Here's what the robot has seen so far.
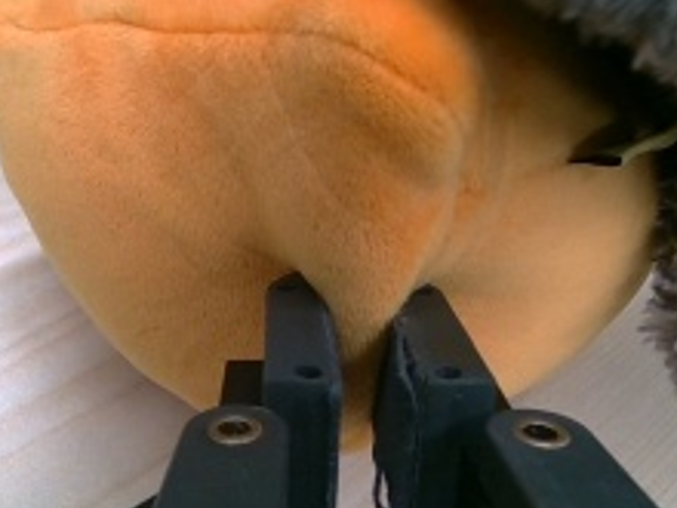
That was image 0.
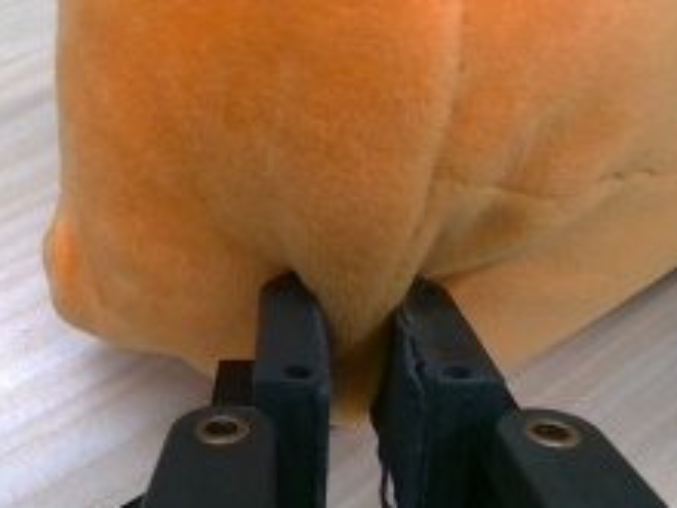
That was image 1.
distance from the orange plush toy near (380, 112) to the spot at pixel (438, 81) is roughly 0.3 inches
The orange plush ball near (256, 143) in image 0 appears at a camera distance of 3.5 inches.
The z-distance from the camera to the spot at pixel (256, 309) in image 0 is 4.2 inches.
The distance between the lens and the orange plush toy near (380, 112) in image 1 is 3.6 inches.
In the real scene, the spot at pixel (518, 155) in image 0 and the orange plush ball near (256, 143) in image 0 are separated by 1.4 inches, point to point.
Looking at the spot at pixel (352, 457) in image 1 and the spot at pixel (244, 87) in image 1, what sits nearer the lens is the spot at pixel (244, 87) in image 1.
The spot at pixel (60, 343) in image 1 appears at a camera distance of 5.7 inches.
